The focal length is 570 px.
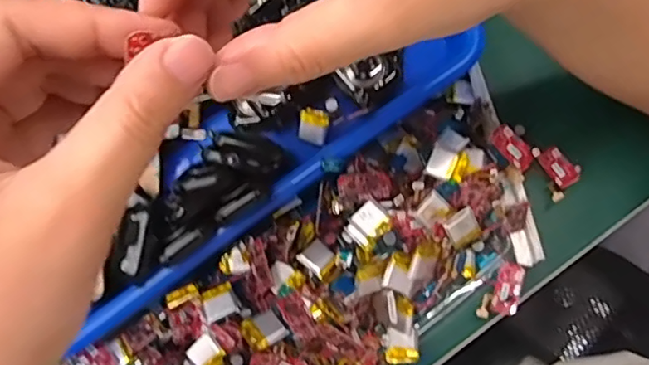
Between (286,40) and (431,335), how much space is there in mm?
236

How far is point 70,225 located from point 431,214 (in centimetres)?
21.4

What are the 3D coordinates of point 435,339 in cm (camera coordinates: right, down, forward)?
(6.6, 9.4, 33.9)

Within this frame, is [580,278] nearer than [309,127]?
No

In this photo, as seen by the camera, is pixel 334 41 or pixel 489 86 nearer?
pixel 334 41

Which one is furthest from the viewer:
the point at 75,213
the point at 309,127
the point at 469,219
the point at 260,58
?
the point at 309,127

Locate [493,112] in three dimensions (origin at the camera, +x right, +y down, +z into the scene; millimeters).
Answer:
(107, -45, 359)

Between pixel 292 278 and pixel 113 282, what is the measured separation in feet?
0.329

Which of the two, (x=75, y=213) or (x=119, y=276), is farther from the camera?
(x=119, y=276)

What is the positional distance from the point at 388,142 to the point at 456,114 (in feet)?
0.154

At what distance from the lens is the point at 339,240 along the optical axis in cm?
33.1

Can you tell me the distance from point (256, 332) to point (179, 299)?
4.9 cm

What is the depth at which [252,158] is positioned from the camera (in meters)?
0.324

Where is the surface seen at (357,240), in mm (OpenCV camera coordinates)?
(19, 33, 327)

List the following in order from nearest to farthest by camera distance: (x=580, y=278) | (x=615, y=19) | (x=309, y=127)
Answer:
(x=615, y=19) < (x=309, y=127) < (x=580, y=278)

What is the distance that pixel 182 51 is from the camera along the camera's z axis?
151 mm

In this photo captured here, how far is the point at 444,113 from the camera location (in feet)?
1.168

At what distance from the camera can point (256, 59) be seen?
6.31 inches

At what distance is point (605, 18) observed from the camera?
0.219 metres

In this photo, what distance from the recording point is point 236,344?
31.9 centimetres

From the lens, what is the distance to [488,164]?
0.332 metres

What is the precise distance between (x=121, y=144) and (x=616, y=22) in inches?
7.50

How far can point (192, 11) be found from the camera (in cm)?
17.4
